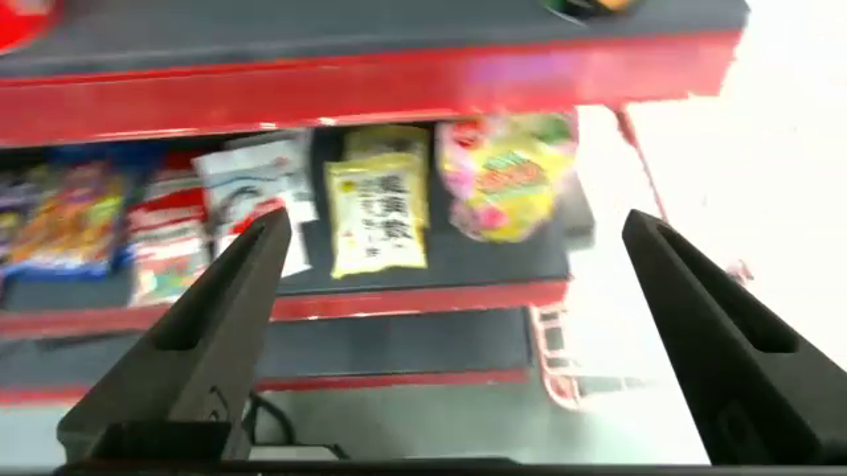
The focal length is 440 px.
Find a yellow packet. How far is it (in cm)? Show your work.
Location: (375, 183)
Edges: (331, 218), (417, 212)
Size in pixels = sqrt((417 - 331)^2 + (218 - 212)^2) = 86 px
True size: about 12.8 cm
Depth = focal length * true size / size in pixels = 440 * 12.8 / 86 = 65.5 cm
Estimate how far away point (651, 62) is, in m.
0.246
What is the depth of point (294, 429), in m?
1.028
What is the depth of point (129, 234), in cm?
67.5
